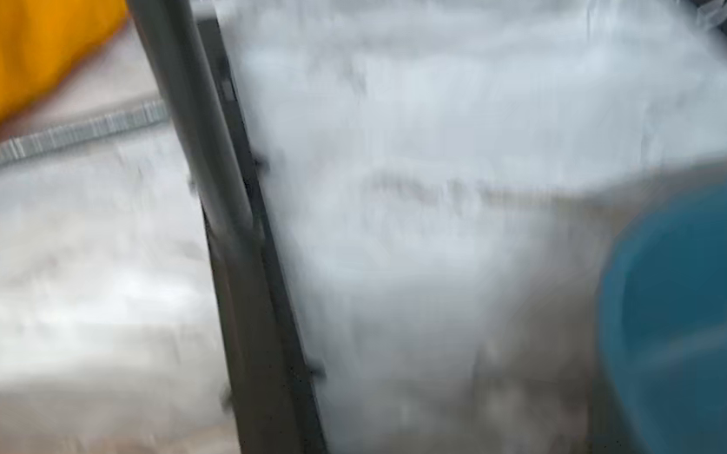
### Identify the one closer to the camera: the spot at pixel (448, 148) or the spot at pixel (161, 370).
The spot at pixel (161, 370).

### Identify the one closer to the camera: the spot at pixel (475, 164) or the spot at pixel (34, 371).
The spot at pixel (34, 371).

### Identify the one closer to the camera: the spot at pixel (576, 57) or the spot at pixel (161, 232).
The spot at pixel (161, 232).

### How far into the scene is the spot at pixel (9, 398), counting from the camera in m? Round it.
About 0.21 m.

### How far is the spot at pixel (34, 371) to the spot at pixel (576, 57) in m? Round it.
About 0.29 m.

### What is the Euclidean distance between the spot at pixel (448, 148) and the spot at pixel (161, 370) in m? Round it.
About 0.16 m.

### Calculate the distance from the spot at pixel (9, 398) to the spot at pixel (475, 164). In m, please. Round it.
About 0.21 m.

